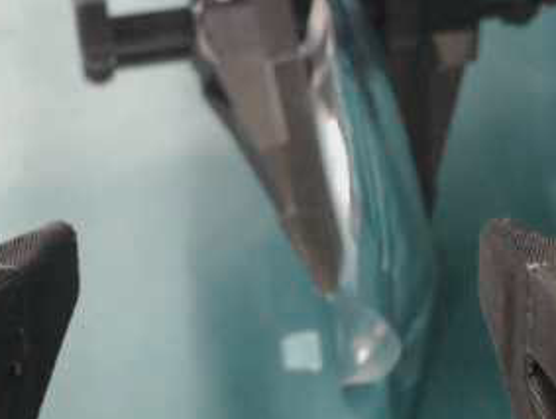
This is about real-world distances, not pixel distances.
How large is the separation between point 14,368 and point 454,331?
1.017 feet

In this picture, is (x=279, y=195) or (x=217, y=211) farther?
(x=217, y=211)

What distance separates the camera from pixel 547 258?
5.13 inches

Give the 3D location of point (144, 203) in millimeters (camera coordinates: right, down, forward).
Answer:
(-49, -2, 467)

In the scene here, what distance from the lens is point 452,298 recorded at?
439 millimetres

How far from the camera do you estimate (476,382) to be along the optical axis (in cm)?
42.4

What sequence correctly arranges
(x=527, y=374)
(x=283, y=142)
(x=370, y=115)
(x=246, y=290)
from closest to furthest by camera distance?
1. (x=527, y=374)
2. (x=370, y=115)
3. (x=283, y=142)
4. (x=246, y=290)

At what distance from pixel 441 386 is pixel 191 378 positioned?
84 mm

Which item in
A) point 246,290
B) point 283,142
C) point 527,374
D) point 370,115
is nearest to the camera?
point 527,374

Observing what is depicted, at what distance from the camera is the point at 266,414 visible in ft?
1.394

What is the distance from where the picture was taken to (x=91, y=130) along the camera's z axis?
48.4cm

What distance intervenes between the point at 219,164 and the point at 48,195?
64mm

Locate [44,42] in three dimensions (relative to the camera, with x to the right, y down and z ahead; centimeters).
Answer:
(-9.2, -6.6, 50.4)

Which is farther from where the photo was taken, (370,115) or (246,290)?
(246,290)

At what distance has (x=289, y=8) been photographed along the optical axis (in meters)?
0.376

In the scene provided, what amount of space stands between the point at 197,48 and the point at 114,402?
125mm

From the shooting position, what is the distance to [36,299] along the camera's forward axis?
0.142m

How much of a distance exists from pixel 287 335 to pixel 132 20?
12.0 cm

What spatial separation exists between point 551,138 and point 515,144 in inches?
0.52

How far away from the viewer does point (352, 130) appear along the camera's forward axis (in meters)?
0.296

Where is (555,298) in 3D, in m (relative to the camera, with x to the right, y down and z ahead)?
(0.027, 0.008, 0.122)

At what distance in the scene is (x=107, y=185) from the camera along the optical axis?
0.472 m

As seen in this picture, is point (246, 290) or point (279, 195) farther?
point (246, 290)
